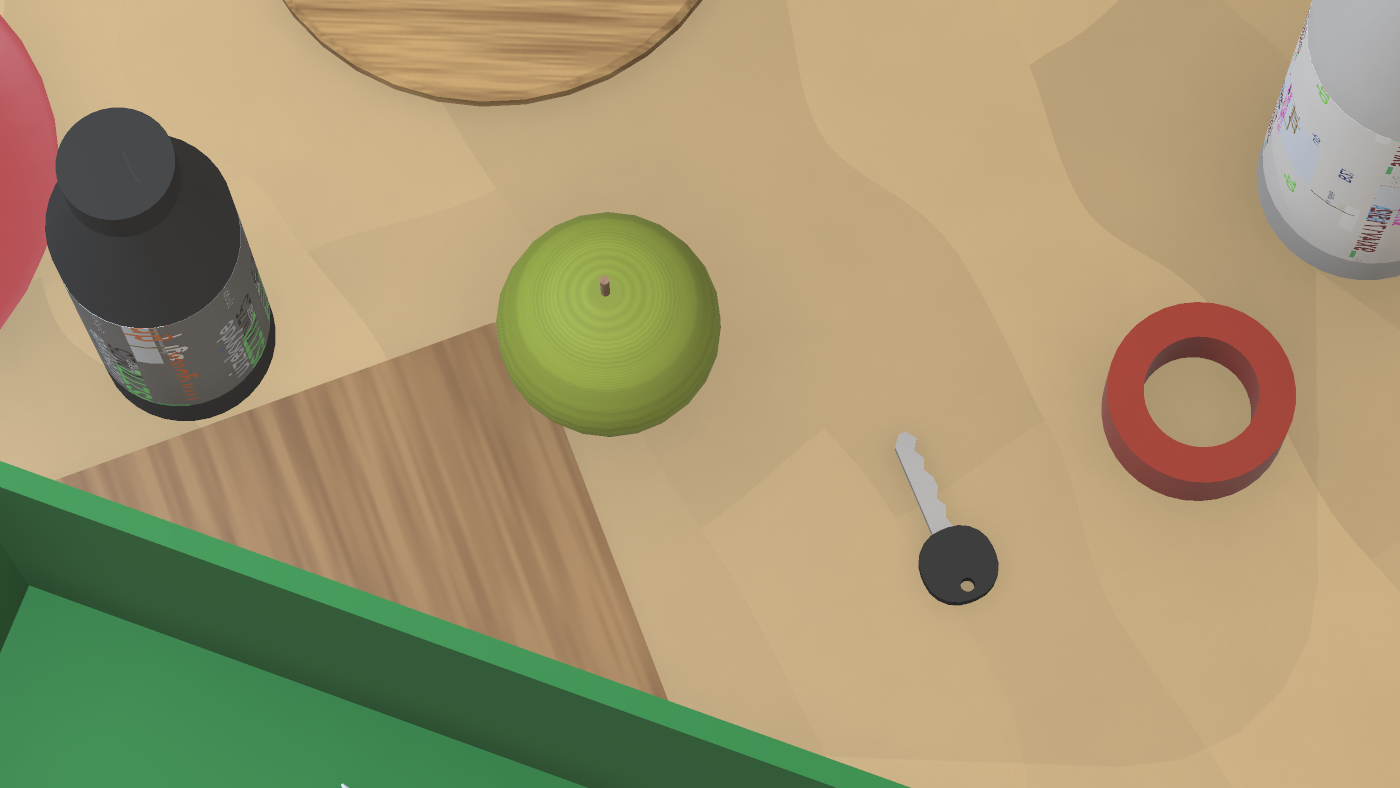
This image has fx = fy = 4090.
[request] 840 mm — is the key located at (x=946, y=541) closer than that to the camera?
[reply] No
[request] If I drew a straight line from the key located at (x=946, y=541) to the bottle located at (x=158, y=267), how long would it be? Use a full sentence.
[reply] The key located at (x=946, y=541) and the bottle located at (x=158, y=267) sit about 237 mm from each other.
[request] Checking: how far is the bottle located at (x=158, y=267) from my camera right now? Use a full sentence.
[reply] In camera coordinates, the bottle located at (x=158, y=267) has a depth of 1047 mm.
[request] So is point (x=347, y=786) further from the camera than 2700 mm, would you say?
[reply] No
[request] Please report the distance between the lens and point (x=402, y=535). Use a full sentence.
[reply] In this image, the depth of point (x=402, y=535) is roughly 1142 mm.
[request] i need the depth for point (x=271, y=607)
Use a full sentence.
[reply] Seen from the camera, point (x=271, y=607) lies at a depth of 1041 mm.
